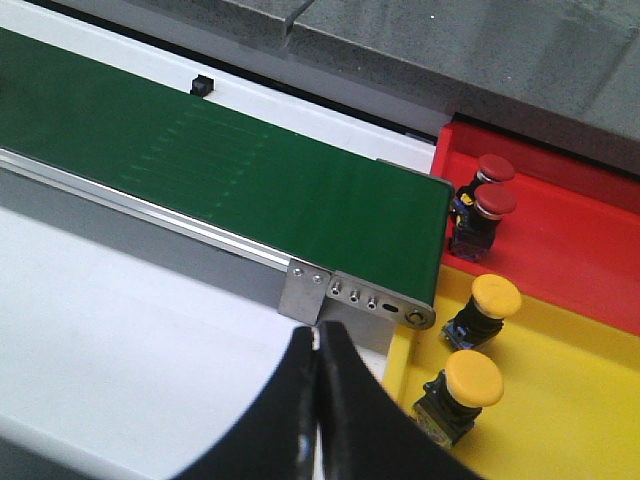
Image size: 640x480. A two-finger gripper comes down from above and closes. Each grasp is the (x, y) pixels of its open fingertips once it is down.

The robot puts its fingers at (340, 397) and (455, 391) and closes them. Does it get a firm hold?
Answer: No

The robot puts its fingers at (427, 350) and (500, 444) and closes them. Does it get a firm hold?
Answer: Yes

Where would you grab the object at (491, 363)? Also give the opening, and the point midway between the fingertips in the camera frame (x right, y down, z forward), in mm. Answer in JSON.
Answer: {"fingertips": [[423, 365], [497, 430]], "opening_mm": 60, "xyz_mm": [96, 113, 332]}

